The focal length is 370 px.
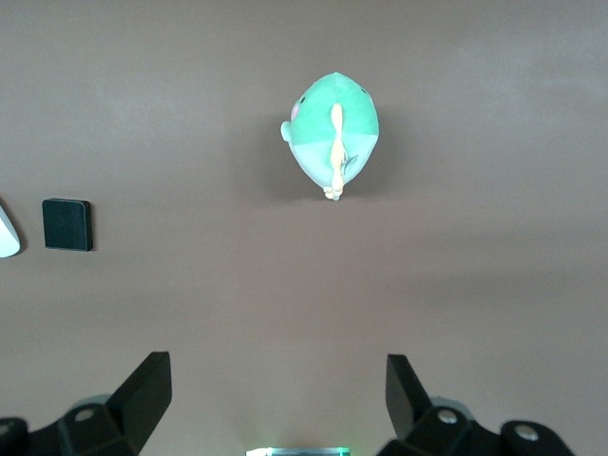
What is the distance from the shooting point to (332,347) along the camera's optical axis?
0.643 meters

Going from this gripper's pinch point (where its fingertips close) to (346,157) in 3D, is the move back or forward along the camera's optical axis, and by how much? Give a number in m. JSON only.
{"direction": "forward", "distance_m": 0.239}

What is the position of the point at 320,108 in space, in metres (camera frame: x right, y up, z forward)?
(0.015, 0.132, 0.400)

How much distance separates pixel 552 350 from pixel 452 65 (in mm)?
506

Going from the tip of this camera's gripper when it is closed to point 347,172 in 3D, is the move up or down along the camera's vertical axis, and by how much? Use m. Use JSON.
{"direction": "up", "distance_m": 0.124}

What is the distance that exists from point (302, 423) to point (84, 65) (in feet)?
2.328

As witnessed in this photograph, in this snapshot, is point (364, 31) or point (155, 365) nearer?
point (155, 365)

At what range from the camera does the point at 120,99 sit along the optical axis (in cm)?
57.3

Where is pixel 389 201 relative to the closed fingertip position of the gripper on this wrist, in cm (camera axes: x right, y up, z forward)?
(14.4, 10.4, 42.5)

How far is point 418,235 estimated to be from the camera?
598mm

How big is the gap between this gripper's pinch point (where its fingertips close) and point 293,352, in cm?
51.0

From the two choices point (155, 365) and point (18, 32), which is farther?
point (18, 32)

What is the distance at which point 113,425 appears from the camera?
0.108 meters

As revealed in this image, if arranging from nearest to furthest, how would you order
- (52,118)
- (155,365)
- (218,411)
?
(155,365) < (52,118) < (218,411)

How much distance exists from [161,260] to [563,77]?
27.33 inches

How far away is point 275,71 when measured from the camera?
1.824 ft

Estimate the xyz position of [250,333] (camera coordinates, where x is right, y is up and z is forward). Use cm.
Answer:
(-9.8, -18.3, 64.4)

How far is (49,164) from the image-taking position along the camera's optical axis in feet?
1.962

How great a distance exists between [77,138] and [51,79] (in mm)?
95

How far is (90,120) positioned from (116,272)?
25.3 cm

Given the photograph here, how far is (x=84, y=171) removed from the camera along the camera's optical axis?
1.962 ft

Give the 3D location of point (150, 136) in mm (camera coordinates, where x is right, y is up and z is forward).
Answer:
(-248, 148, 583)

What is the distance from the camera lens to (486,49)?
0.538m

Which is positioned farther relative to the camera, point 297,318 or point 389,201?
point 297,318

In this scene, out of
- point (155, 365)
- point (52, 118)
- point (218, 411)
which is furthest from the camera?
point (218, 411)

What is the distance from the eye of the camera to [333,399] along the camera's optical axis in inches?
26.14

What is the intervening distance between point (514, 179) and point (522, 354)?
307mm
